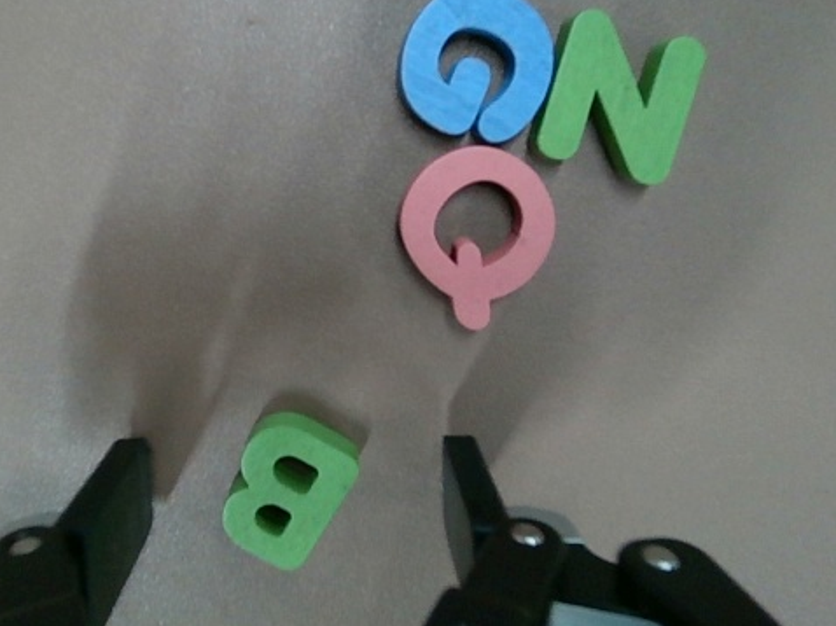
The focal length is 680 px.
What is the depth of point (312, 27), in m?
0.144
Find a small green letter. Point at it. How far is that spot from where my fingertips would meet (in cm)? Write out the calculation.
Where the fingertips would meet: pixel (295, 462), depth ≈ 16.4 cm
Small green letter: pixel (298, 474), depth ≈ 15.2 cm
Ahead = object depth - fingertip depth = 15.2 - 16.4 = -1.2 cm
Right of the fingertips ≈ 0.1 cm
Down from the fingertips ≈ -0.1 cm
Distance = √(ahead² + right² + down²) = √((-1.2)² + 0.1² + (-0.1)²) = 1.2 cm
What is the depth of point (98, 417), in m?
0.154
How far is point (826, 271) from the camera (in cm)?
15.3
